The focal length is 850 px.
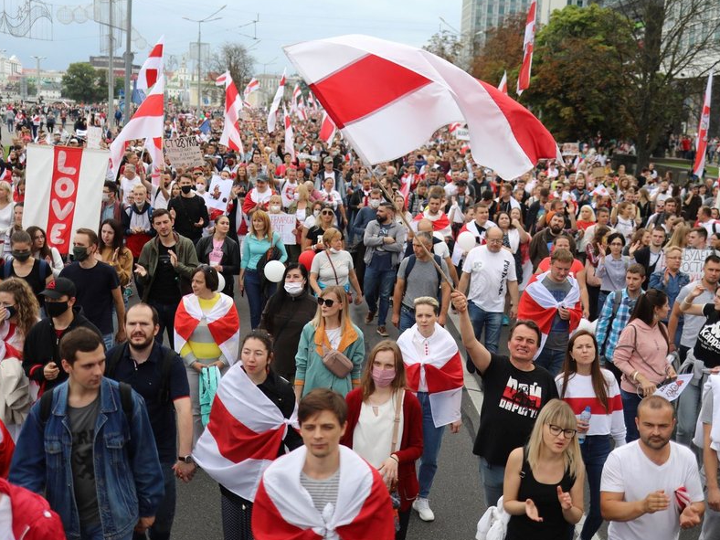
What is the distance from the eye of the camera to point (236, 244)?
31.3 feet

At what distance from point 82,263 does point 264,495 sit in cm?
435

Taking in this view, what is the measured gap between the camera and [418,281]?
28.7ft

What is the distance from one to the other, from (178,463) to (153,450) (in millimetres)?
700

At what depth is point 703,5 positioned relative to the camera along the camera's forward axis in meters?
36.3

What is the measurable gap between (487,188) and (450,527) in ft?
45.7

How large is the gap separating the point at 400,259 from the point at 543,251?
182cm

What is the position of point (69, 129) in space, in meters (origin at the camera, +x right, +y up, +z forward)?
(-23.53, 11.43, 70.07)

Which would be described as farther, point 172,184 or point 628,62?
point 628,62

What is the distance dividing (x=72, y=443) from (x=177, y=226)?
27.0 feet

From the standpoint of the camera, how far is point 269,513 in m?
3.69

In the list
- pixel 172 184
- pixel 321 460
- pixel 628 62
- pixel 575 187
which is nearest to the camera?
pixel 321 460

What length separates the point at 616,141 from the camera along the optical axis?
4315 cm

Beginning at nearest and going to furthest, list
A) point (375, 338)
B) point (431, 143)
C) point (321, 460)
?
point (321, 460) < point (375, 338) < point (431, 143)

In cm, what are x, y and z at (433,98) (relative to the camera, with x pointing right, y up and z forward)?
(47, 110, 545)

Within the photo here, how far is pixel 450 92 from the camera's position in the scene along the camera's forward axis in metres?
5.46

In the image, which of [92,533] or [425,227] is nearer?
[92,533]

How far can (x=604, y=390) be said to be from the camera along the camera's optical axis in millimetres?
5294

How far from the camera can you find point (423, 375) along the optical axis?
577 cm

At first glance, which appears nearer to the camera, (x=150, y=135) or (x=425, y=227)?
(x=425, y=227)

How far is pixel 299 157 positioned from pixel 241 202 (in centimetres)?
1294

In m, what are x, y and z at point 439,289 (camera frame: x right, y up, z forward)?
(0.85, -0.20, 9.00)

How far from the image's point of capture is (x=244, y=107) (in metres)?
39.2
